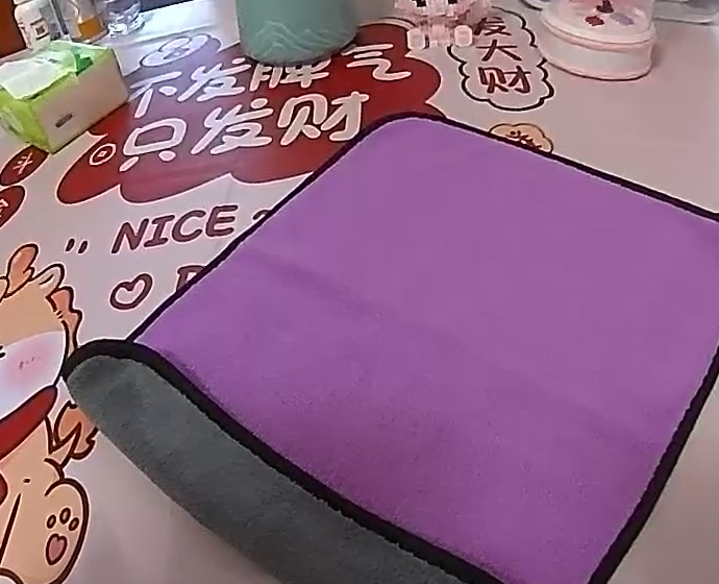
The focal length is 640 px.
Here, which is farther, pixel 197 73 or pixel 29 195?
pixel 197 73

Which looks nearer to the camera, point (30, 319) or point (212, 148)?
point (30, 319)

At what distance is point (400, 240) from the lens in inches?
15.51

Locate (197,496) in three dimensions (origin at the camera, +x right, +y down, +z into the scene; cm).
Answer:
(-7.8, 9.3, 28.2)

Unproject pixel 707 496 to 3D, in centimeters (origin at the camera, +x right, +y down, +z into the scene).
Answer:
(16.8, 9.3, 26.3)

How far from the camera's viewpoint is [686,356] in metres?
0.313

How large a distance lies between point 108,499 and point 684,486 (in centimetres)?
29.4

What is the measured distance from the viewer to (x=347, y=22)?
576 mm

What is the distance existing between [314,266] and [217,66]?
0.335 meters

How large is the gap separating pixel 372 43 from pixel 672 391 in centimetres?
44.9

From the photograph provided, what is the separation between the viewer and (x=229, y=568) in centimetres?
27.3

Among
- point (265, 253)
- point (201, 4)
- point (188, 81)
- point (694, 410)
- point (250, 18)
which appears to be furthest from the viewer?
point (201, 4)

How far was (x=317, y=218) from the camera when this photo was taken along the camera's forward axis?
1.368 feet

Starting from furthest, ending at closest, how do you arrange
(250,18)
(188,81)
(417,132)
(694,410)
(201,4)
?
1. (201,4)
2. (188,81)
3. (250,18)
4. (417,132)
5. (694,410)

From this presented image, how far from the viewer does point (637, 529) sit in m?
0.255

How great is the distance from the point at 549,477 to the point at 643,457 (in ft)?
0.162

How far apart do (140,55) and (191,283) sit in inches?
16.43

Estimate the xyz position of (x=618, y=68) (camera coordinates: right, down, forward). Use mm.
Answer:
(218, -208, 509)

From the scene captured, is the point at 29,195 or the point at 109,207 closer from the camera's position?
the point at 109,207

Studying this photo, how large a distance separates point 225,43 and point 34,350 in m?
0.411

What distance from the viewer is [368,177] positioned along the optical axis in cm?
43.9

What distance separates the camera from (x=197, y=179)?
478 millimetres

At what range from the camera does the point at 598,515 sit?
0.262 m
